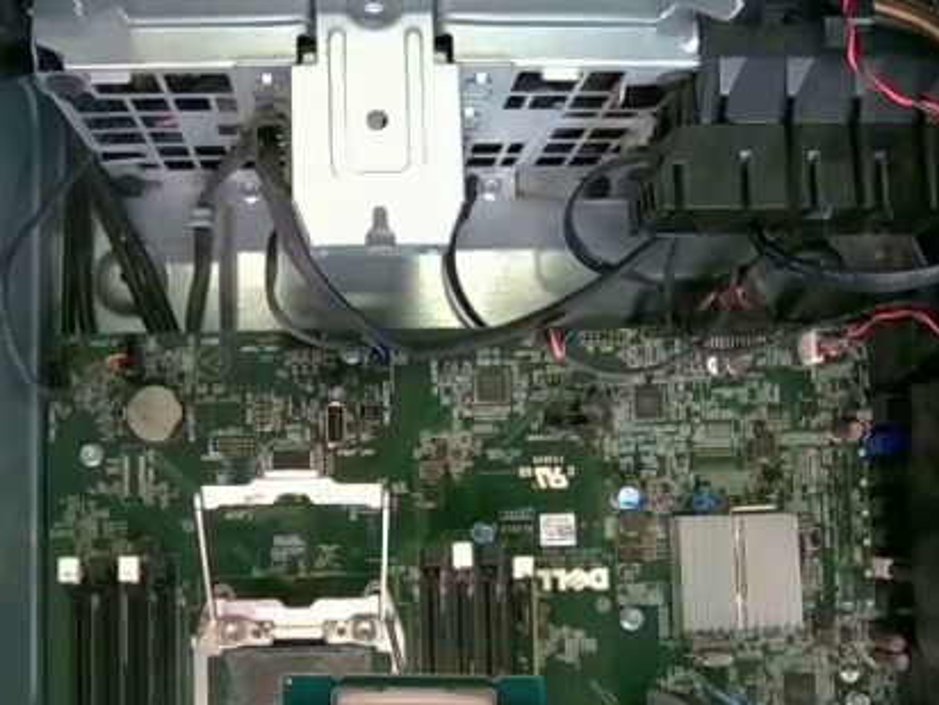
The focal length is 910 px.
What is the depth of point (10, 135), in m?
0.302
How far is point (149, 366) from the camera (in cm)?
33.1
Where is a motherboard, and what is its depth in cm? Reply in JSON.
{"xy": [276, 509], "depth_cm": 32.8}
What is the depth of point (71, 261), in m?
0.346
